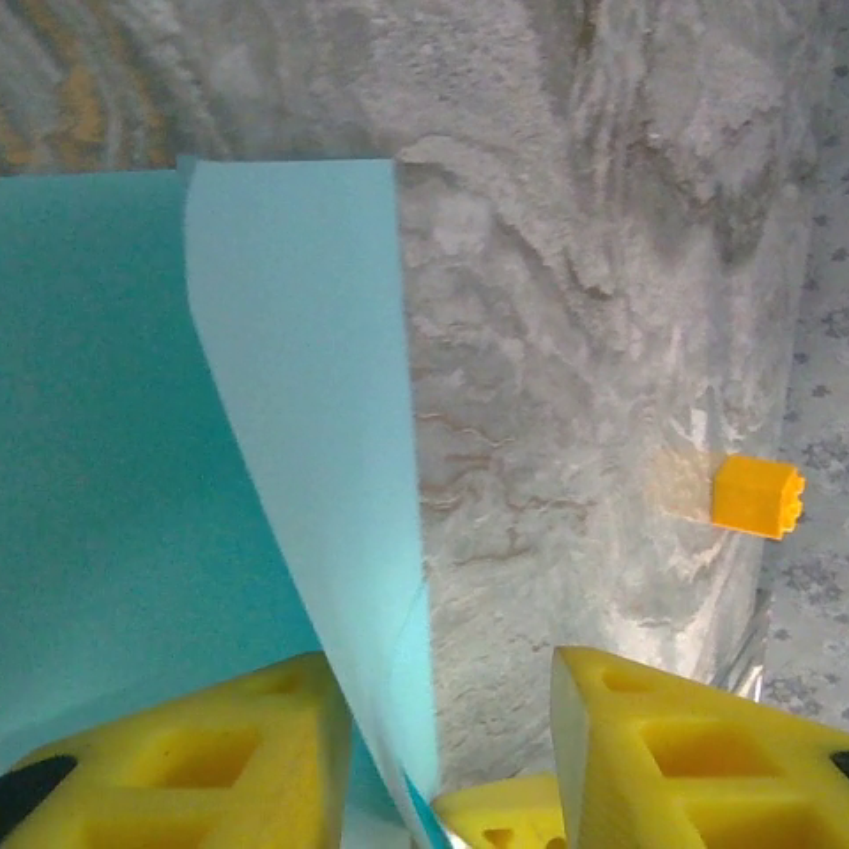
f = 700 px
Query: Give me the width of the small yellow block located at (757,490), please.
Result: I'd say 4.8 cm.
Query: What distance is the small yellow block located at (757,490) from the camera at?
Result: Somewhere near 38.6 cm.
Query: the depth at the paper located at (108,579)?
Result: The paper located at (108,579) sits about 10.7 cm away.
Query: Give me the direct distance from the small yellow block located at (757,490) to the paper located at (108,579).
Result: 36.2 cm
